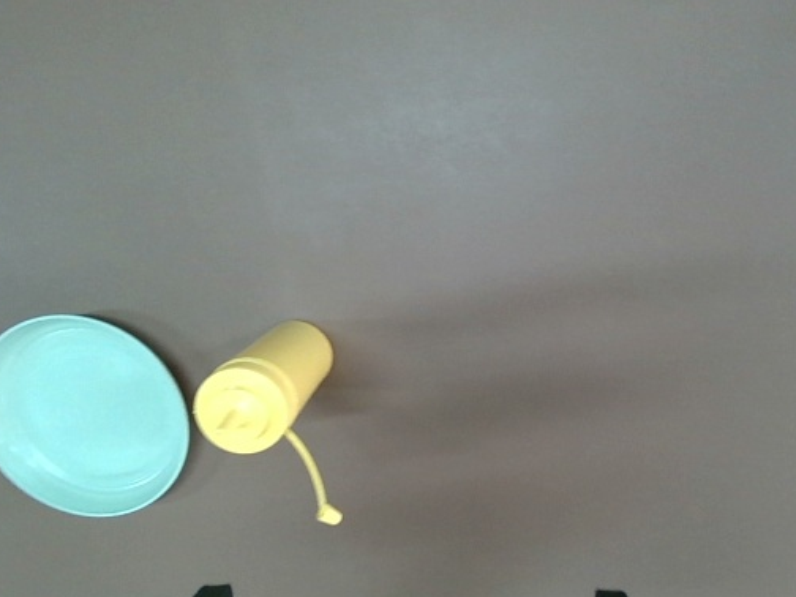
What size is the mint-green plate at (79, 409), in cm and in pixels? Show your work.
Physical size ~ 19.9 cm
Opposite edges: (0, 336), (160, 495)
Apparent size = sqrt((160 - 0)**2 + (495 - 336)**2) = 226 px
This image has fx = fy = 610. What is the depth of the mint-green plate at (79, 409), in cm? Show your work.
Depth = focal length * physical size / apparent size = 610 * 19.9 / 226 = 53.7 cm
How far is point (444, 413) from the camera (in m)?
0.579
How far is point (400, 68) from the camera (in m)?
0.494
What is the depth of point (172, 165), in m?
0.519
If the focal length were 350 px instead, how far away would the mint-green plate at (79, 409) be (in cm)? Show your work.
Depth = focal length * physical size / apparent size = 350 * 19.9 / 226 = 30.8 cm
